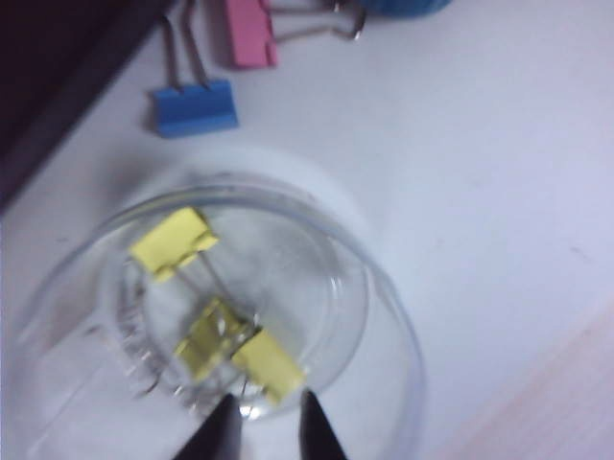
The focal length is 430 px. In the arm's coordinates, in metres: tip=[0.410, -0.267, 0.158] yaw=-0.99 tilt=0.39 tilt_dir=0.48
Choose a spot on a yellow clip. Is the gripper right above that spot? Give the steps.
Yellow clip: at (169, 246)
Going straight down, the gripper lands at: (282, 308)
Error right in the picture ≈ -0.039 m
Error up in the picture ≈ 0.024 m
Picture right, in the arm's axes = (cos(yaw), sin(yaw)) = (cos(-0.99), sin(-0.99)) = (0.549, -0.836)
Picture up, in the arm's axes = (-sin(yaw), cos(yaw)) = (0.836, 0.549)
Move = error right × picture right + error up × picture up = -0.039 × (0.549, -0.836) + 0.024 × (0.836, 0.549) = (-0.001, 0.046) m
Target = tip + move = (0.410, -0.267) + (-0.001, 0.046) = (0.409, -0.221) m
Distance to move = √((-0.001)² + 0.046²) = 0.046 m
Lined up (within 0.02 m)? 0.046 ≥ 0.02, so no
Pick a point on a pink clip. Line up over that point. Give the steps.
Pink clip: at (254, 48)
Going straight down, the gripper lands at: (282, 308)
Error right in the picture ≈ -0.011 m
Error up in the picture ≈ 0.091 m
Picture right, in the arm's axes = (cos(yaw), sin(yaw)) = (cos(-0.99), sin(-0.99)) = (0.549, -0.836)
Picture up, in the arm's axes = (-sin(yaw), cos(yaw)) = (0.836, 0.549)
Move = error right × picture right + error up × picture up = -0.011 × (0.549, -0.836) + 0.091 × (0.836, 0.549) = (0.070, 0.059) m
Target = tip + move = (0.410, -0.267) + (0.070, 0.059) = (0.480, -0.208) m
Distance to move = √(0.070² + 0.059²) = 0.092 m
Lined up before the move (within 0.02 m)? 0.092 ≥ 0.02, so no
